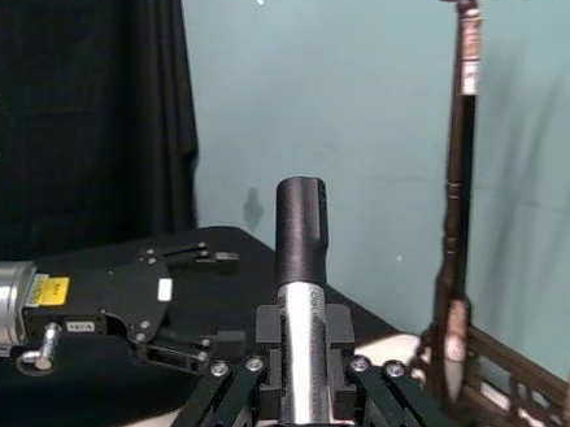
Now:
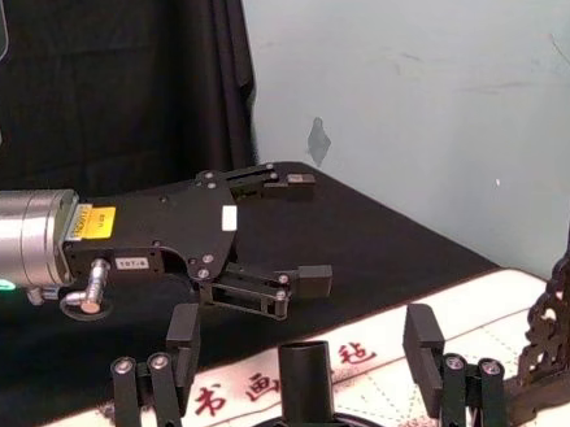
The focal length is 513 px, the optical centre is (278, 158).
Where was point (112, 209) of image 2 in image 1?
[66, 279]
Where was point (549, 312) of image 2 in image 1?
[418, 371]
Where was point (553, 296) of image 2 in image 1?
[419, 359]
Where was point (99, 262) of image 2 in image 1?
[52, 326]
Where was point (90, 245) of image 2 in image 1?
[45, 311]
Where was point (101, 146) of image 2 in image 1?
[48, 203]
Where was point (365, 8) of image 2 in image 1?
[296, 99]
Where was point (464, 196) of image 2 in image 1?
[372, 268]
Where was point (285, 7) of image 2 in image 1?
[229, 87]
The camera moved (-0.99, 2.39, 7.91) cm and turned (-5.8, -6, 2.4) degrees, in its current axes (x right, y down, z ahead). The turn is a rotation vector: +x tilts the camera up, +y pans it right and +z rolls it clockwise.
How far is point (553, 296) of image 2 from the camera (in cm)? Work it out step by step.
Match in image 1: (419, 359)
Lens distortion: small
Corrected for the turn = (419, 359) rotated by (5.8, 6, -2.4) degrees = (480, 300)
Shift in x = 480 - 553 = -73 px
Pixels from centre = 480 - 278 = 202 px
Depth = (focal length * move right - pixels from centre * move ahead) / shift = (513 * (-0.99) - 202 * 7.91) / (-73) = (-507.87 - 1597.82) / (-73) = -2105.69 / (-73) = 28.8 cm
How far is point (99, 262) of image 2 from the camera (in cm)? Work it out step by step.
Match in image 1: (52, 326)
Lens distortion: small
Corrected for the turn = (52, 326) rotated by (5.8, 6, -2.4) degrees = (124, 273)
Shift in x = 124 - 99 = 25 px
Pixels from centre = 124 - 278 = -154 px
Depth = (focal length * move right - pixels from centre * move ahead) / shift = (513 * (-0.99) - (-154) * 7.91) / 25 = (-507.87 - (-1218.14)) / 25 = 710.27 / 25 = 28.4 cm
